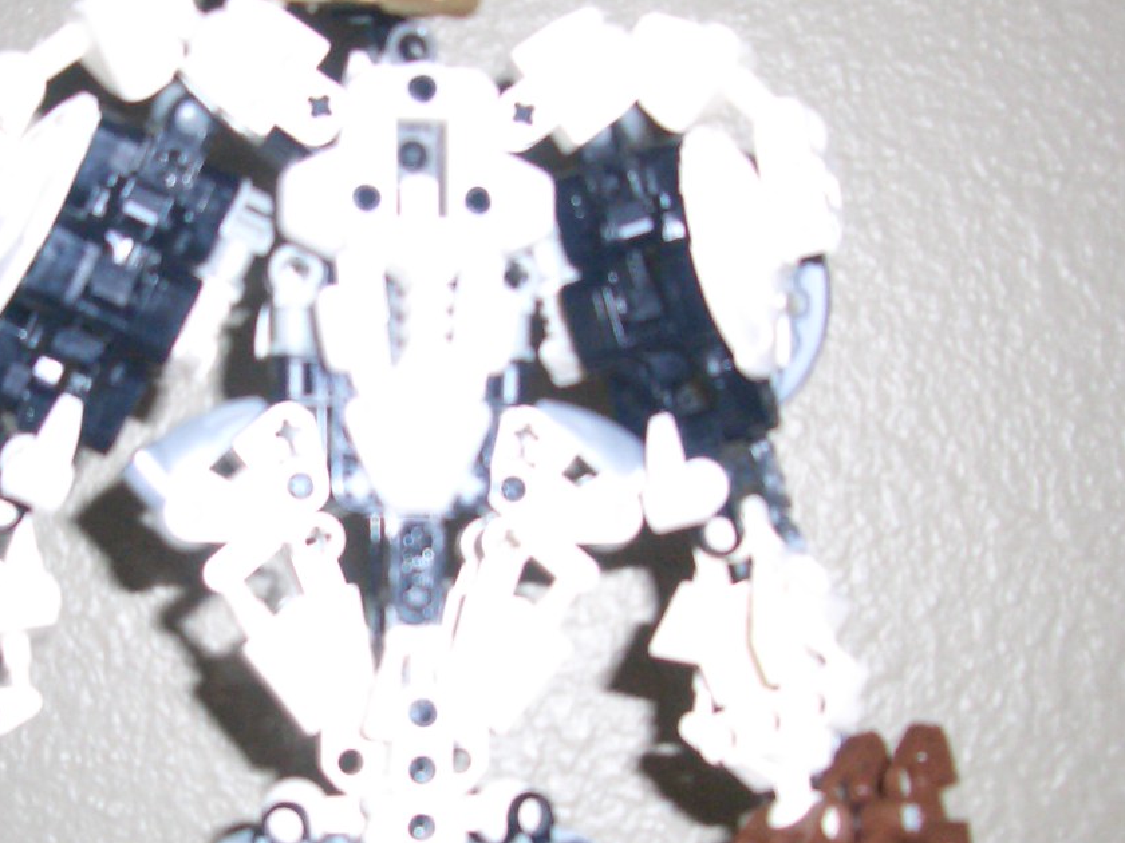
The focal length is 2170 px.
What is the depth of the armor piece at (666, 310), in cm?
32.1
